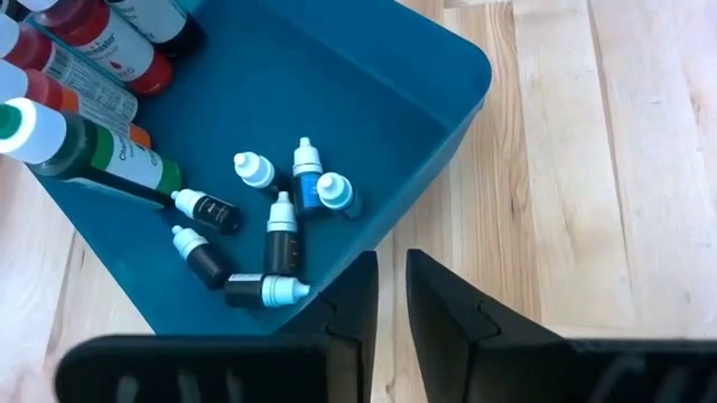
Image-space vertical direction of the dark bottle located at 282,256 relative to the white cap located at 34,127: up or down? down
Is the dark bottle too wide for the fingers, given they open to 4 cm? Nope
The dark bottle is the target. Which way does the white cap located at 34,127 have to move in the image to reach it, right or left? right
